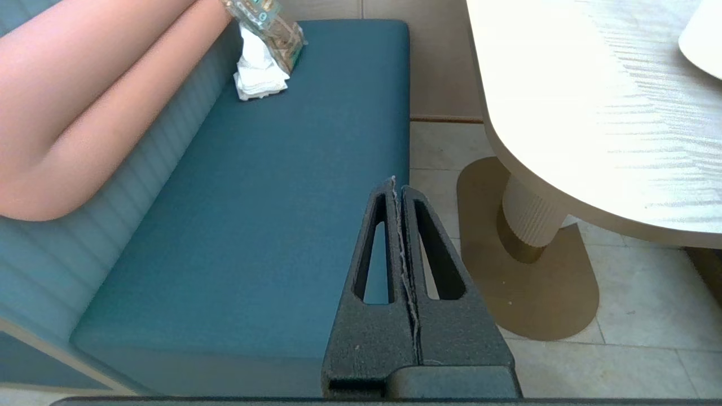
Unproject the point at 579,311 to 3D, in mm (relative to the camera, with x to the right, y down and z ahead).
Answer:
(638, 314, 1058)

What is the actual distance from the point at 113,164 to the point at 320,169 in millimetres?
376

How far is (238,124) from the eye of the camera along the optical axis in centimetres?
92.7

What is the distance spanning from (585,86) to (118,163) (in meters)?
0.70

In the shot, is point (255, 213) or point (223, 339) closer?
point (223, 339)

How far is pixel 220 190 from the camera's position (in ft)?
2.53

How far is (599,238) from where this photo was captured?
1.22m

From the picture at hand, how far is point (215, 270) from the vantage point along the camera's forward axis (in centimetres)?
64.5

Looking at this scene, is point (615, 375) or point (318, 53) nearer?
point (615, 375)

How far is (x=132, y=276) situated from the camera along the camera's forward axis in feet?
2.12

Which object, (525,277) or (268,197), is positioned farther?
(525,277)

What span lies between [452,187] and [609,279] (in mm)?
596

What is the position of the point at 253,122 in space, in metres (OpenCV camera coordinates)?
(-0.269, -0.206, 0.928)

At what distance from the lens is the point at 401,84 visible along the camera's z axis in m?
1.04

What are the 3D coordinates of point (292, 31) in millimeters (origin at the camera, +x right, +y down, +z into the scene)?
(-204, -519, 1104)

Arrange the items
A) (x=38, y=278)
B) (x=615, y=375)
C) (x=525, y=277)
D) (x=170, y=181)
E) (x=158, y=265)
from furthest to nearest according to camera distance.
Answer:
(x=525, y=277) → (x=615, y=375) → (x=170, y=181) → (x=158, y=265) → (x=38, y=278)

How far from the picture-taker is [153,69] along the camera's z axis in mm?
686

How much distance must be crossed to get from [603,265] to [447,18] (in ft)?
3.33

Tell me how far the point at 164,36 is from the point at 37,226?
42.3 cm

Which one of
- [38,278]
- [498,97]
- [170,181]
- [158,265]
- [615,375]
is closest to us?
[498,97]

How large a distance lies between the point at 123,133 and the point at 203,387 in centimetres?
48.5

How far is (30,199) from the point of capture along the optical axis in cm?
48.3

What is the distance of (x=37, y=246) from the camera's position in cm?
54.1
